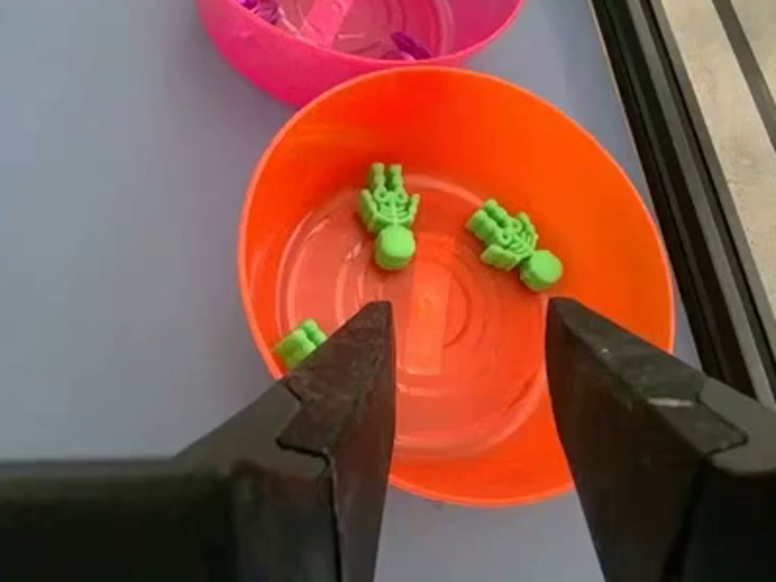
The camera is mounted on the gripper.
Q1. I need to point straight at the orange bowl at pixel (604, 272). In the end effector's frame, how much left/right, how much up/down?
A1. Right by 5.0 centimetres / down by 2.5 centimetres.

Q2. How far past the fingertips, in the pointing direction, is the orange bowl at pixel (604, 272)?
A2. 8.2 centimetres.

